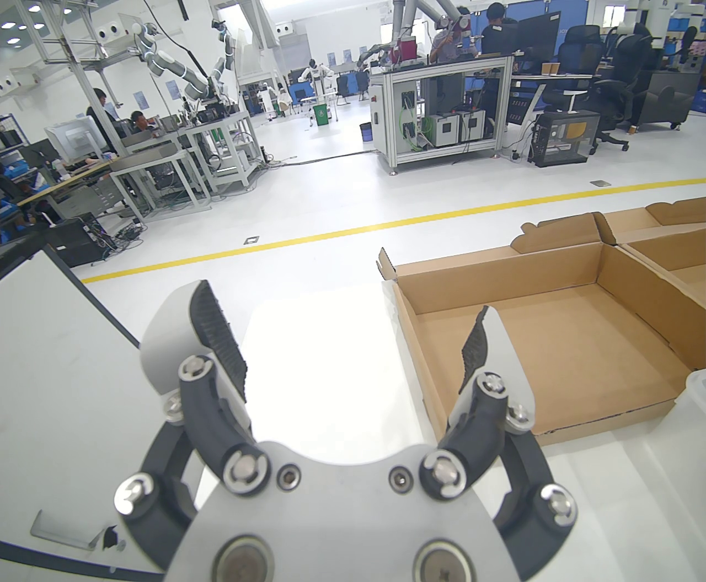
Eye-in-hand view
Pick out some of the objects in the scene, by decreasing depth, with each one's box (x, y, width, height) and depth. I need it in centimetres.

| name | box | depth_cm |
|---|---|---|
| black office chair | [336, 75, 14, 31] | 567.8 |
| green trash bin | [313, 104, 16, 22] | 558.3 |
| computer monitor | [45, 116, 61, 48] | 282.8 |
| black office chair | [542, 25, 61, 86] | 250.1 |
| black computer tower | [42, 213, 67, 54] | 241.2 |
| computer monitor | [482, 24, 36, 31] | 237.3 |
| black computer tower | [528, 111, 72, 56] | 234.6 |
| computer monitor | [517, 12, 44, 51] | 209.2 |
| open cardboard box | [378, 214, 328, 230] | 31.4 |

